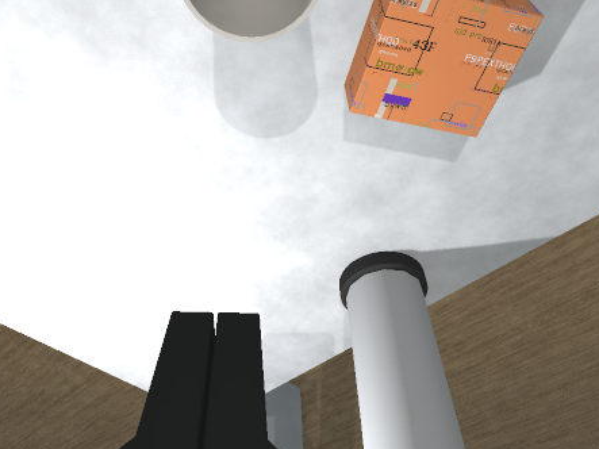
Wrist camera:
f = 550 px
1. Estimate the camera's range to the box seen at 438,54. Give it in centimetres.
~37.7 centimetres
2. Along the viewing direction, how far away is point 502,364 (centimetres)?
~196.4 centimetres
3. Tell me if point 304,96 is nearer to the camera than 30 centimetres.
no
